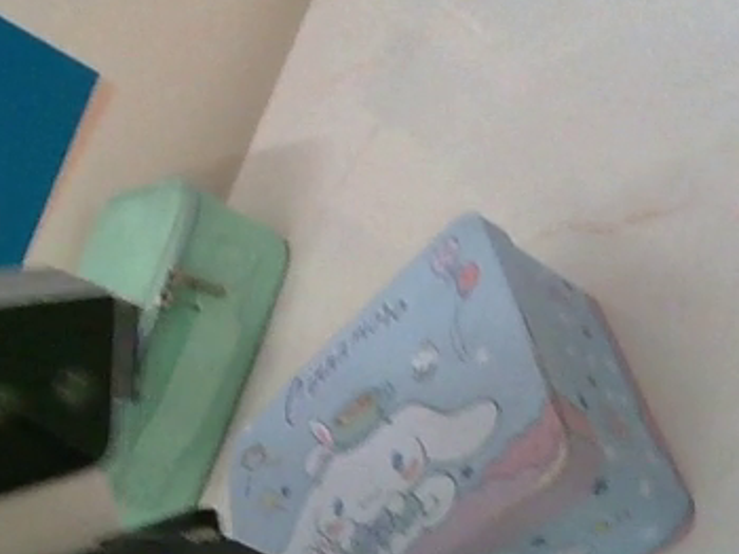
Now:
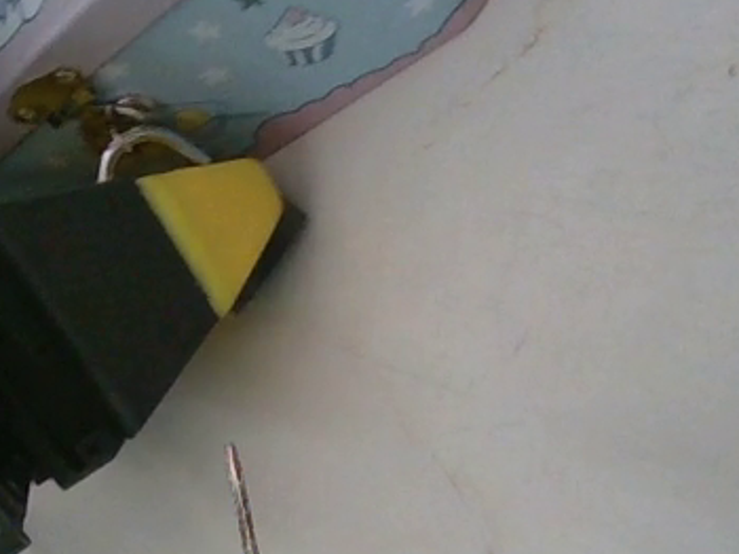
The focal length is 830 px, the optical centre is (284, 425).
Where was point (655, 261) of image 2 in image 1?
out of view
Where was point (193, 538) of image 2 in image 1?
out of view
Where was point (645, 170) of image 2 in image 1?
out of view
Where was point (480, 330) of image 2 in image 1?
out of view
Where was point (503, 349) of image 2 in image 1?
out of view
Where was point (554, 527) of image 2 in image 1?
out of view
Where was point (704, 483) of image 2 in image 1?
out of view
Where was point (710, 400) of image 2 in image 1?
out of view
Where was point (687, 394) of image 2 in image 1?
out of view
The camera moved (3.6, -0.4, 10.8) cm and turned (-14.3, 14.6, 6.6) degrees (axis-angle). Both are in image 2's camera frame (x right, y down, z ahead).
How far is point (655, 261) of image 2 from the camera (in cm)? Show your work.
In image 1: out of view, so can't triangulate
Depth by eye ≈ 15.8 cm
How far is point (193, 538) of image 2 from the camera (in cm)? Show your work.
In image 1: out of view, so can't triangulate
Depth by eye ≈ 23.9 cm
